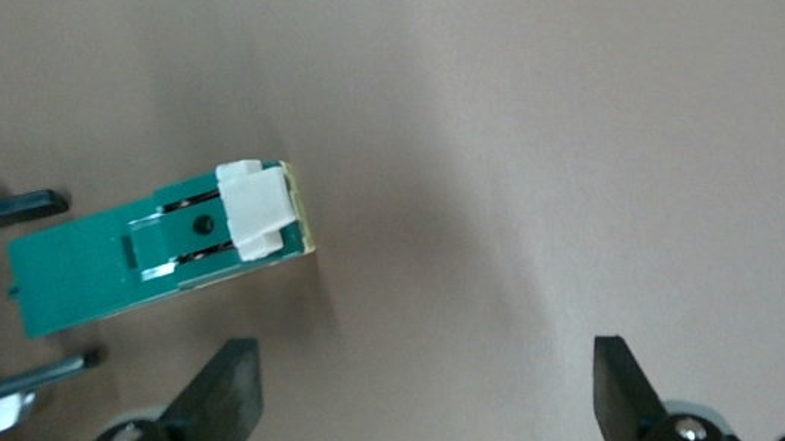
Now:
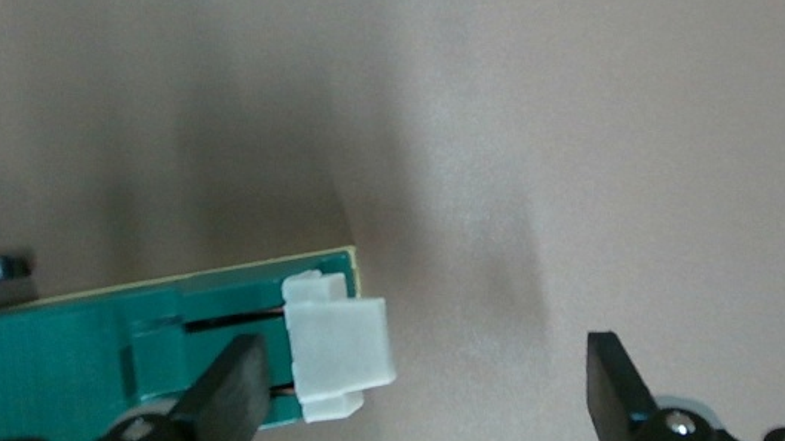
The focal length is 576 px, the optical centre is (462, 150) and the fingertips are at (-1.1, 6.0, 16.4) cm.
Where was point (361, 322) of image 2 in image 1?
[266, 184]
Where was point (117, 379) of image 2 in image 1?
[123, 258]
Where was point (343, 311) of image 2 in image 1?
[255, 180]
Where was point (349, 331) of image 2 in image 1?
[260, 192]
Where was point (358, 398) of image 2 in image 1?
[275, 239]
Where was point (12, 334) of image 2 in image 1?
[48, 239]
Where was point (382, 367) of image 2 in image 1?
[284, 211]
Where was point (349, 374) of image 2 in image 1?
[264, 220]
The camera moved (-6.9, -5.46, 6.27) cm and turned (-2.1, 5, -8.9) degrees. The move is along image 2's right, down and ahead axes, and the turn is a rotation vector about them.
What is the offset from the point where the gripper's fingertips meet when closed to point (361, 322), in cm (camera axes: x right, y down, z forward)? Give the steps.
In image 1: (266, 184)
Lens distortion: small
With the camera's turn undone = (266, 184) rotated by (2.1, -5, 8.9) degrees = (207, 128)
Parallax in y = 128 - 322 = -194 px
Pixels from centre = 128 - 150 = -22 px
Depth = (focal length * move down - pixels from centre * move ahead) / parallax = (576 * (-5.46) - (-22) * 6.27) / (-194) = (-3144.96 - (-137.94)) / (-194) = -3007.02 / (-194) = 15.5 cm
Right of the camera = (x - centre x) * depth / focal length = (361 - 462) * 15.5 / 576 = -2.7 cm
Down from the camera = (y - centre y) * depth / focal length = (322 - 150) * 15.5 / 576 = 4.6 cm
Offset = (right, down, depth) - fingertips = (-2.7, 4.6, 15.5) - (-1.1, 6.0, 16.4) = (-1.6, -1.4, -0.9) cm
Would closing now pinch that exact spot? maybe
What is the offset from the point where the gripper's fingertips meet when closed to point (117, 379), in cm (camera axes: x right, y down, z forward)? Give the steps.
In image 1: (123, 258)
Lens distortion: small
With the camera's turn undone = (123, 258) rotated by (2.1, -5, 8.9) degrees = (41, 182)
Parallax in y = 182 - 379 = -197 px
Pixels from centre = 182 - 150 = 32 px
Depth = (focal length * move down - pixels from centre * move ahead) / parallax = (576 * (-5.46) - 32 * 6.27) / (-197) = (-3144.96 - 200.64) / (-197) = -3345.6 / (-197) = 17.0 cm
Right of the camera = (x - centre x) * depth / focal length = (117 - 462) * 17.0 / 576 = -10.2 cm
Down from the camera = (y - centre y) * depth / focal length = (379 - 150) * 17.0 / 576 = 6.8 cm
Offset = (right, down, depth) - fingertips = (-10.2, 6.8, 17.0) - (-1.1, 6.0, 16.4) = (-9.1, 0.8, 0.6) cm
Would closing now pinch that exact spot? no
